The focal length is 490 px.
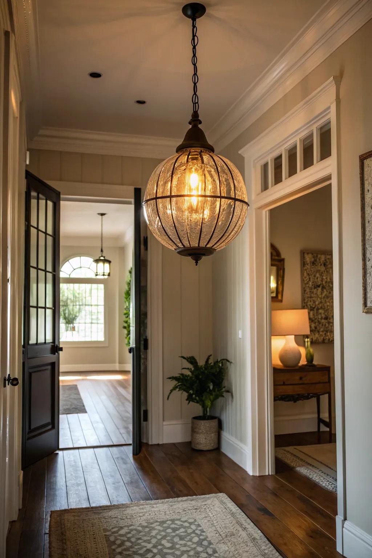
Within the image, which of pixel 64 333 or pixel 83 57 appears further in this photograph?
pixel 64 333

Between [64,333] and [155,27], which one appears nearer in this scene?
[155,27]

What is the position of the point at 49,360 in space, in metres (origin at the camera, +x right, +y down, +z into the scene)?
(-1.32, 0.79, 4.77)

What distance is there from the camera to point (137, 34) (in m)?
3.17

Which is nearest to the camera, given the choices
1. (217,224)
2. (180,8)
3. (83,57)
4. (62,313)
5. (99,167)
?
(217,224)

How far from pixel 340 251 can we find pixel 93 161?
308cm

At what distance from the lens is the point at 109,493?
369 cm

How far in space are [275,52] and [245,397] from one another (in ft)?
9.10

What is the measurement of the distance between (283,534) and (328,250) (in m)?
3.61

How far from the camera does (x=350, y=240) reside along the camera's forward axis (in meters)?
2.82

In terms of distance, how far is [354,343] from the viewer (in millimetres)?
2771

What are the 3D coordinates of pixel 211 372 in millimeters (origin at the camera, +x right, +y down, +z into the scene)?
(248, 906, 4773)

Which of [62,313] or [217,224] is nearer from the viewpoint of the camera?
[217,224]

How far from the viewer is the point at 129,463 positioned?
4.41m

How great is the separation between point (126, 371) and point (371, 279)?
9383 millimetres

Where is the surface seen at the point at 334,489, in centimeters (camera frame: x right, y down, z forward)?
(112, 160, 373)

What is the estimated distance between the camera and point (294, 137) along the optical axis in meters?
3.58

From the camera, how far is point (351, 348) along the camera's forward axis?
279 cm

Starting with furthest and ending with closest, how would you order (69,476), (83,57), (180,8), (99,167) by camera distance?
(99,167), (69,476), (83,57), (180,8)

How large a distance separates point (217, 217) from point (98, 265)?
789cm

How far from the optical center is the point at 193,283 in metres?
5.32

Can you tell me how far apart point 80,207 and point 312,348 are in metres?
4.77

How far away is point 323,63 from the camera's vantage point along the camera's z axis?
318 cm
